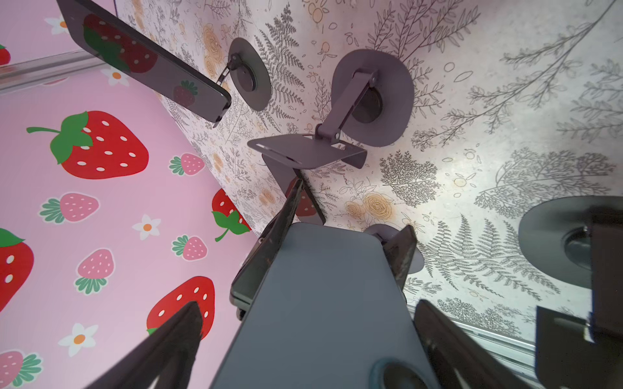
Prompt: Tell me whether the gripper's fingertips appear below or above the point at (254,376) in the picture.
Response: Above

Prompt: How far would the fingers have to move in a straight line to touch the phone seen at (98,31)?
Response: Around 11.4in

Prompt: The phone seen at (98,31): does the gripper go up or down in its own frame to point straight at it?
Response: Up

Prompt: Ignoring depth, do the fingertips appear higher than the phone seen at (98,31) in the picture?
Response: No

